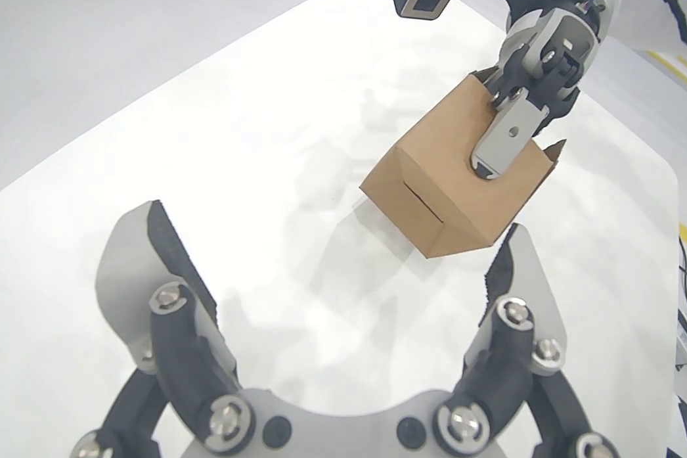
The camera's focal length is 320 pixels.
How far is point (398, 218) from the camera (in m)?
0.24
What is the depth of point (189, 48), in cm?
111.1
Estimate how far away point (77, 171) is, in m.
0.23
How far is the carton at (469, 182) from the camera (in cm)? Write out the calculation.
True size ≈ 8.5 cm
Endpoints: (407, 132), (513, 218)
Apparent size = sqrt((513 - 407)^2 + (218 - 132)^2) = 136 px
Depth = focal length * true size / apparent size = 320 * 8.5 / 136 = 20.0 cm
